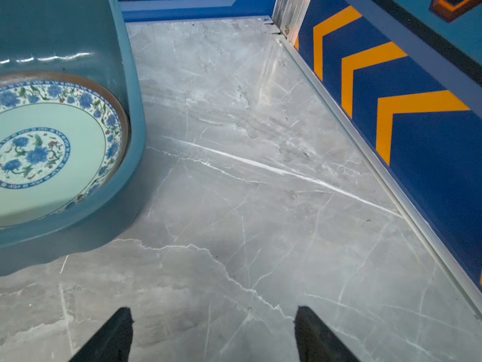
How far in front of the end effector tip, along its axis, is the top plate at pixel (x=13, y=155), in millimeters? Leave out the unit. 96
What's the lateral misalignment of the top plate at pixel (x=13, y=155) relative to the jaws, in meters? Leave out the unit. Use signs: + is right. -0.145
